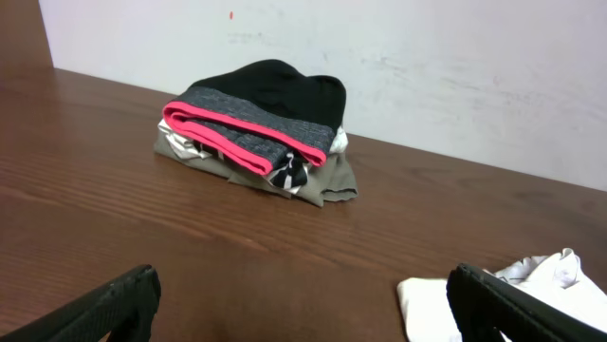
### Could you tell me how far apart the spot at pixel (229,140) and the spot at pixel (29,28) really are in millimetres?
roughly 498 millimetres

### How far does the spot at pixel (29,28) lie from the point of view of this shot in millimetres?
roughly 535 millimetres

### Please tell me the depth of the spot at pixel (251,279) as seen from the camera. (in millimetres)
roughly 285 millimetres

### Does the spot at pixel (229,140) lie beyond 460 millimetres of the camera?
nope

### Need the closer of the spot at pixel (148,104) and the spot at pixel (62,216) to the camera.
the spot at pixel (62,216)

